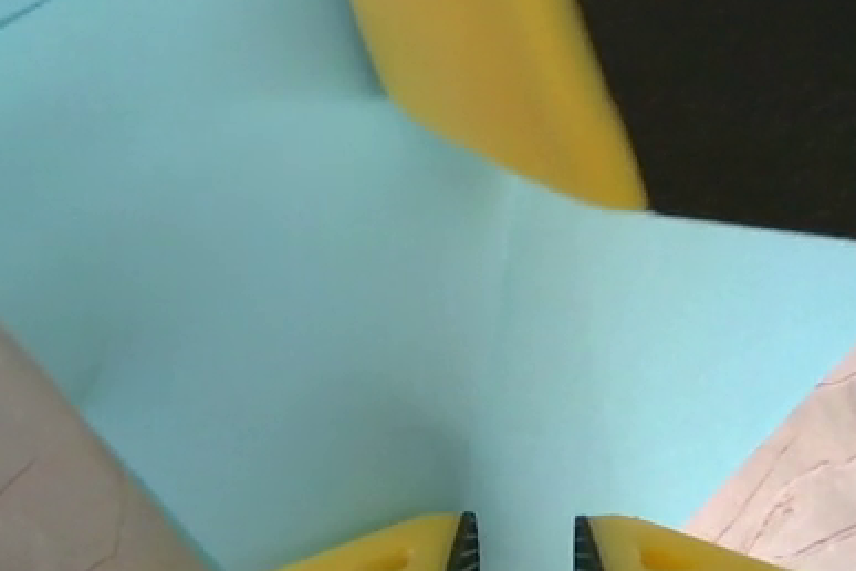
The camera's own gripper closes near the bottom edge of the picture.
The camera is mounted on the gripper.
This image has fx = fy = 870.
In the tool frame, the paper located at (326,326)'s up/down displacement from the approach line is 22 mm up.
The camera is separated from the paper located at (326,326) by 93 mm.
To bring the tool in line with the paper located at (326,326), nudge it left.
